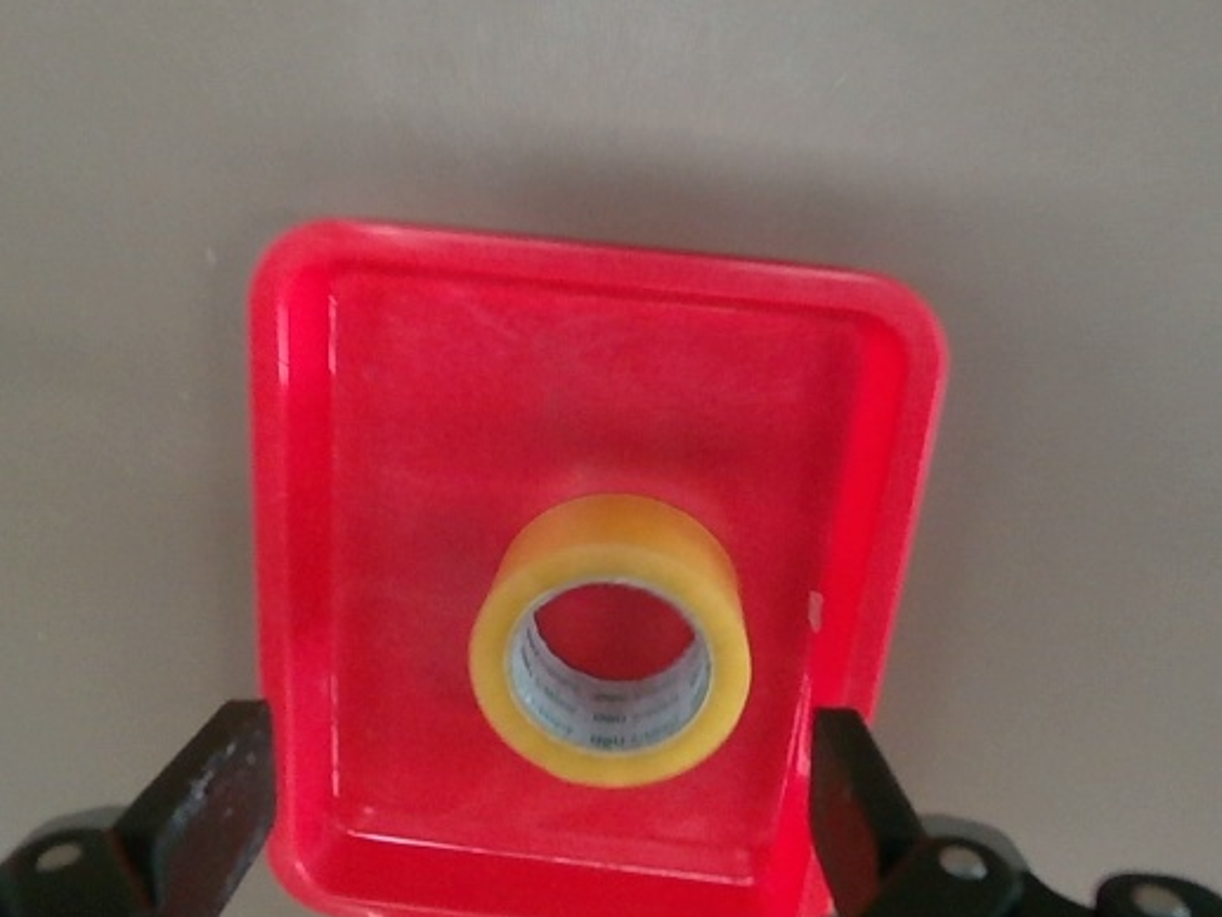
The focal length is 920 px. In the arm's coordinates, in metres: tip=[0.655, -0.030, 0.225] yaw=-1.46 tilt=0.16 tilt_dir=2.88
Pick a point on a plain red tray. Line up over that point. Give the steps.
Plain red tray: pixel (455, 381)
Where the gripper would land: (611, 394)
Offset right in the picture ≈ -0.066 m
Offset up in the picture ≈ 0.005 m
Picture right, in the arm's axes = (cos(yaw), sin(yaw)) = (cos(-1.46), sin(-1.46)) = (0.111, -0.994)
Picture up, in the arm's axes = (-sin(yaw), cos(yaw)) = (0.994, 0.111)
Move = offset right · picture right + offset up · picture up = -0.066 · (0.111, -0.994) + 0.005 · (0.994, 0.111) = (-0.002, 0.066) m
New position = tip + move = (0.655, -0.030) + (-0.002, 0.066) = (0.653, 0.036) m
Distance to move = √((-0.002)² + 0.066²) = 0.066 m
Lined up already (within 0.02 m)? 0.066 ≥ 0.02, so no
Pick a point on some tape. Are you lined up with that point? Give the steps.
Tape: pixel (596, 733)
Where the gripper would land: (611, 394)
Offset right in the picture ≈ -0.006 m
Offset up in the picture ≈ -0.139 m
Picture right, in the arm's axes = (cos(yaw), sin(yaw)) = (cos(-1.46), sin(-1.46)) = (0.111, -0.994)
Picture up, in the arm's axes = (-sin(yaw), cos(yaw)) = (0.994, 0.111)
Move = offset right · picture right + offset up · picture up = -0.006 · (0.111, -0.994) + (-0.139) · (0.994, 0.111) = (-0.139, -0.009) m
New position = tip + move = (0.655, -0.030) + (-0.139, -0.009) = (0.516, -0.039) m
Distance to move = √((-0.139)² + (-0.009)²) = 0.139 m
Lined up (within 0.02 m)? 0.139 ≥ 0.02, so no
